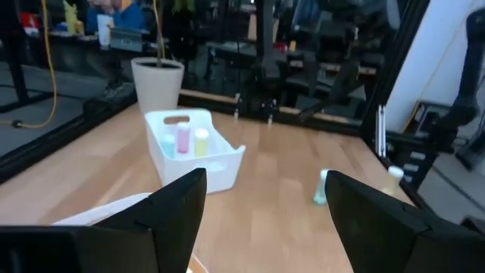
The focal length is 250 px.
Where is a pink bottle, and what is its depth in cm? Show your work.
Location: (183, 125)
Endpoints: (183, 122), (183, 152)
Size in pixels = 152 - 122 = 30 px
Physical size ≈ 6.6 cm
Distance = focal length × physical size / size in pixels = 250 × 6.6 / 30 = 55.0 cm
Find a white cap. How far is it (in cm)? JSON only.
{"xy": [395, 171], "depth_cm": 47.8}
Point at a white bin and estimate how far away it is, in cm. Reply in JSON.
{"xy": [221, 162], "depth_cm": 39.9}
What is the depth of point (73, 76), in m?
3.396
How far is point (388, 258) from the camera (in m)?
0.066
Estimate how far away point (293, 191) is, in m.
0.470
